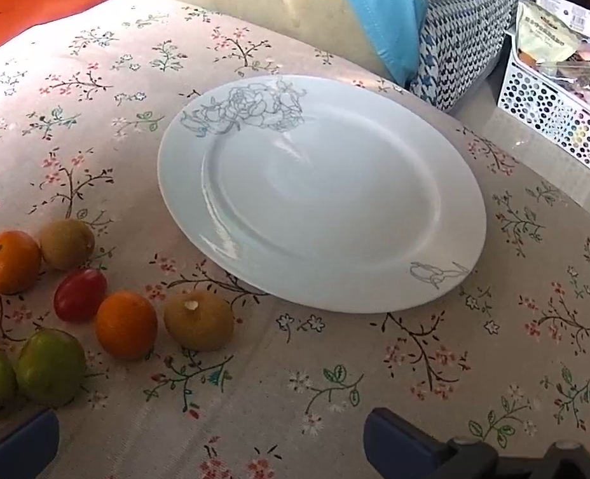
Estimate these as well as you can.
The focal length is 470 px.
[request] Is the spot at pixel x=260, y=263 less than 14 cm away from where the picture was taken?
[reply] no
[request] How much further from the lens than the spot at pixel x=521, y=358 is the spot at pixel x=396, y=85?
[reply] 14.2 cm
[request] what depth is the spot at pixel x=533, y=183 at
[reply] 35.0 cm
